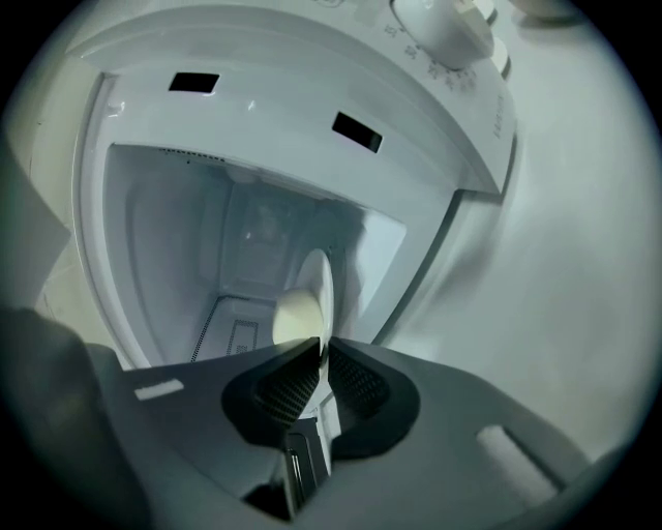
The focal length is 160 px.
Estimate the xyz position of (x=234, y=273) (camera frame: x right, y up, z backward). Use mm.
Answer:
(-232, -29, -345)

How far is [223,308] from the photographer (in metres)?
0.317

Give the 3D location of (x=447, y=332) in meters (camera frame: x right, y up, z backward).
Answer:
(0.088, -0.053, -0.095)

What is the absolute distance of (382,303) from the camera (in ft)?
0.379

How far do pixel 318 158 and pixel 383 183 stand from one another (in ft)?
0.115

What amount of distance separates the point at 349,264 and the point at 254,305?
317mm

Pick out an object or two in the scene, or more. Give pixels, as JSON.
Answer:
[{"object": "bun", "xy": [294, 317]}, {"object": "plate", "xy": [323, 294]}]

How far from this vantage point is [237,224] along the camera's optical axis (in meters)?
0.309

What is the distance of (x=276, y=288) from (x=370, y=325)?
12.30 inches

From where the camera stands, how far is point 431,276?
0.392ft

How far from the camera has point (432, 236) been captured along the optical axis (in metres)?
0.098

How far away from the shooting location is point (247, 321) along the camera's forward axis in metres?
0.328

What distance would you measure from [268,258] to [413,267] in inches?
12.78

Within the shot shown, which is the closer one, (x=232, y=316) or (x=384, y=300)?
(x=384, y=300)

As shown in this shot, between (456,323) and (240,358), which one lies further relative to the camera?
(456,323)

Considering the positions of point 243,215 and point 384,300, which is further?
point 243,215

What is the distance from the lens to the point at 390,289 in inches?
4.36

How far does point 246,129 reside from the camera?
0.159ft
